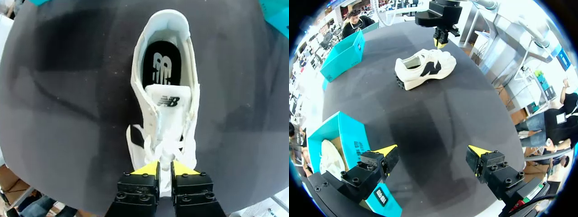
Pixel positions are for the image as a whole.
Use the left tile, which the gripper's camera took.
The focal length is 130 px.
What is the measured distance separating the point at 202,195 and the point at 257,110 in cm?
29.0

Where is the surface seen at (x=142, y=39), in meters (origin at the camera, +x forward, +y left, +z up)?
(0.137, 0.004, 0.080)

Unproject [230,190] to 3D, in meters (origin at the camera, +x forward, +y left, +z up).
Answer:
(0.246, -0.227, -0.227)

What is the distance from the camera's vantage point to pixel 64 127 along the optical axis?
0.250 meters

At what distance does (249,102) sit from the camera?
226 mm

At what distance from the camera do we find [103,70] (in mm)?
236

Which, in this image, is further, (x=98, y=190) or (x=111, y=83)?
(x=98, y=190)

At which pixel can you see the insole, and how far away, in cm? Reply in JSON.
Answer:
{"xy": [163, 66], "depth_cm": 18.6}

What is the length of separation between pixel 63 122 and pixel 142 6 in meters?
0.303

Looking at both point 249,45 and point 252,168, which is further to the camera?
point 252,168

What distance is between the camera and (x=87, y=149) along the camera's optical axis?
25.1cm

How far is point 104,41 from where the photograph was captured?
0.231 metres

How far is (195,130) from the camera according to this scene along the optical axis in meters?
0.237

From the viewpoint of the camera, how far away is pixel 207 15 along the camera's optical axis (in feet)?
0.700

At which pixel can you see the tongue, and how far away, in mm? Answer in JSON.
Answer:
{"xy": [169, 99], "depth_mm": 127}

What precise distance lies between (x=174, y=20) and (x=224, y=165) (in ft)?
1.011

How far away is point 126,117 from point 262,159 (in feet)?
1.284

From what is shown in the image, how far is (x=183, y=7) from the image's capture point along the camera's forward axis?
0.215 meters
